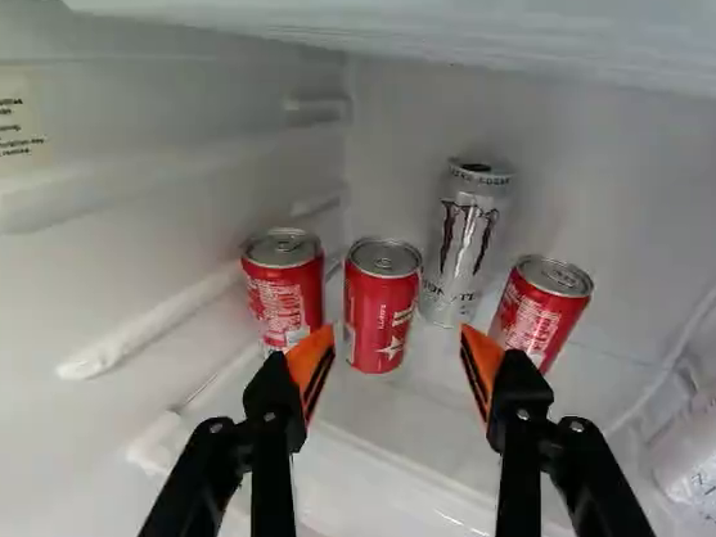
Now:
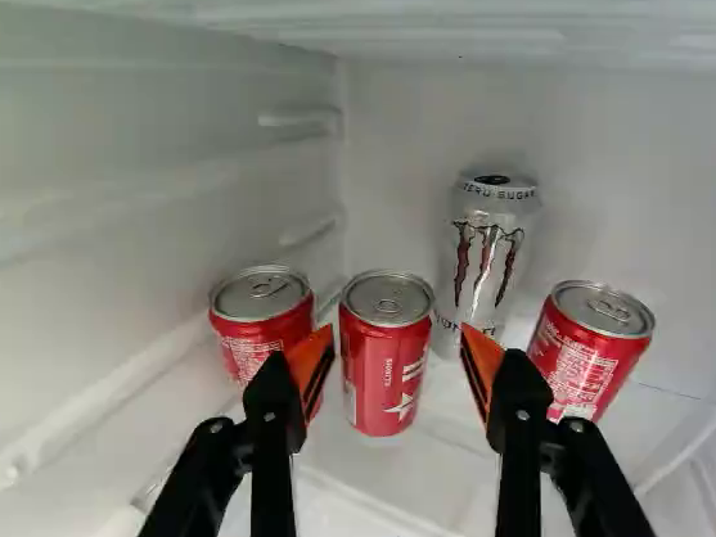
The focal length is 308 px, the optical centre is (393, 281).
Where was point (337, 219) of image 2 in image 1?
[341, 194]
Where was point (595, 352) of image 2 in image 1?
[545, 308]
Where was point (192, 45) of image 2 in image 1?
[236, 43]
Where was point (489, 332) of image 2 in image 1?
[468, 297]
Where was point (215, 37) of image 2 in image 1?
[253, 36]
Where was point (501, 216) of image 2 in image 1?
[481, 198]
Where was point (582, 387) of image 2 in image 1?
[535, 337]
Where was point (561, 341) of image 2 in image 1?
[519, 299]
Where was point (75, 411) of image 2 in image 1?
[140, 328]
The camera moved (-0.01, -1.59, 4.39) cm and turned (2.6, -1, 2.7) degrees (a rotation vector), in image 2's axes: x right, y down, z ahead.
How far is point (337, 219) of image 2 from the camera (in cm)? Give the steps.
In image 1: (341, 194)
Lens distortion: small
Corrected for the turn = (341, 194) rotated by (-2.6, 1, -2.7) degrees = (343, 212)
Disparity in y = 212 - 219 = -7 px, too small to triangulate
Estimated depth: about 29.9 cm
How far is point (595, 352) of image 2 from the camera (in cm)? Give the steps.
In image 1: (545, 308)
Lens distortion: small
Corrected for the turn = (545, 308) rotated by (-2.6, 1, -2.7) degrees = (554, 315)
Disparity in x = 554 - 595 = -41 px
Pixels from centre = 554 - 393 = 161 px
Depth = (focal length * move right - pixels from centre * move ahead) / disparity = (308 * (-0.01) - 161 * 4.39) / (-41) = (-3.08 - 706.79) / (-41) = -709.87 / (-41) = 17.3 cm
